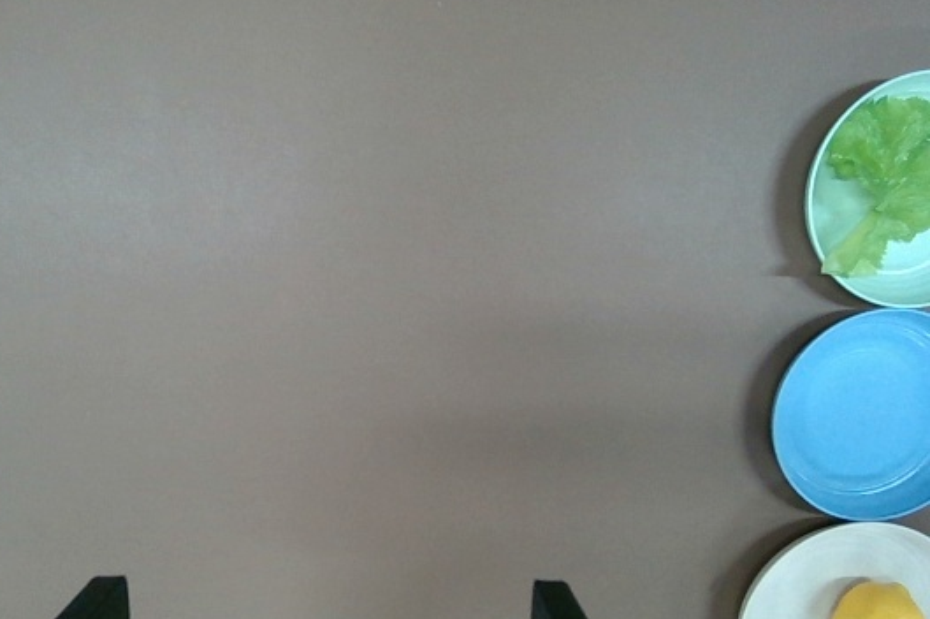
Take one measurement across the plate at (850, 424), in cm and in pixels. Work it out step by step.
Actual size ≈ 19.2 cm
Opposite edges: (850, 317), (850, 519)
Apparent size = 519 − 317 = 202 px
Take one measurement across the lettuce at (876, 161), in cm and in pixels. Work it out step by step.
Actual size ≈ 14.5 cm
Opposite edges: (876, 101), (876, 271)
Apparent size = 271 − 101 = 170 px
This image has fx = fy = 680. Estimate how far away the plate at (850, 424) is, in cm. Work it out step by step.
Distance from the camera = focal length × actual size ÷ apparent size = 680 × 19.2 ÷ 202 = 64.6 cm
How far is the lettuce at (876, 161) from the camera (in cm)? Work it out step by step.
Distance from the camera = focal length × actual size ÷ apparent size = 680 × 14.5 ÷ 170 = 58.0 cm
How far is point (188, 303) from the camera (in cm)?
60.4
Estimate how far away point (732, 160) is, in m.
0.595
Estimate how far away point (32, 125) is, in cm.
57.6
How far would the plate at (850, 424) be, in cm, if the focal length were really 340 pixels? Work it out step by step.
Distance from the camera = focal length × actual size ÷ apparent size = 340 × 19.2 ÷ 202 = 32.3 cm
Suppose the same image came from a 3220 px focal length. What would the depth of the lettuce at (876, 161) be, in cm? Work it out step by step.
Distance from the camera = focal length × actual size ÷ apparent size = 3220 × 14.5 ÷ 170 = 274.6 cm
